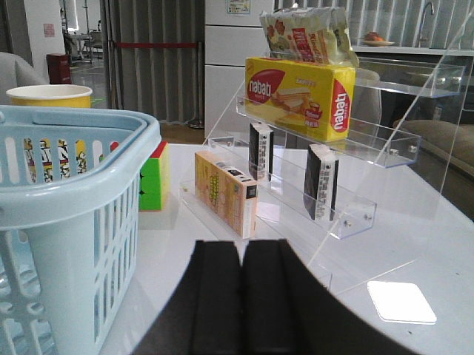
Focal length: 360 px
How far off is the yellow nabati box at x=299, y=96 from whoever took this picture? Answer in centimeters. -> About 49.0 centimeters.
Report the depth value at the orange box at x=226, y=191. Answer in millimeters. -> About 519 millimeters.
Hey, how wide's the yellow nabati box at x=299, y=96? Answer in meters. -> About 0.092 meters.
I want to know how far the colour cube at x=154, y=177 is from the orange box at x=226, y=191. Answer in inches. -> About 4.7 inches.
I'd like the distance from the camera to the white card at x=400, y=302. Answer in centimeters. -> About 40.6 centimeters.
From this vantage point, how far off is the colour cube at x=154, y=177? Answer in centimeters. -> About 56.1 centimeters.
